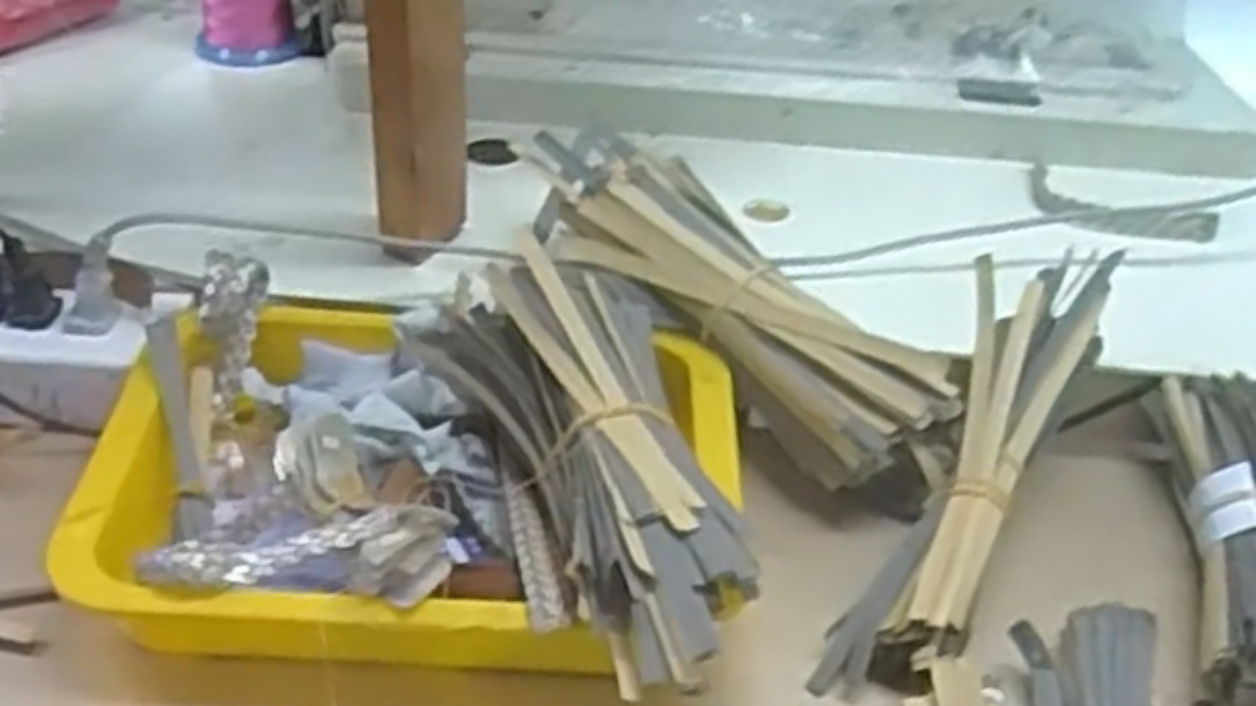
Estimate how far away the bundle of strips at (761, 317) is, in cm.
63.2
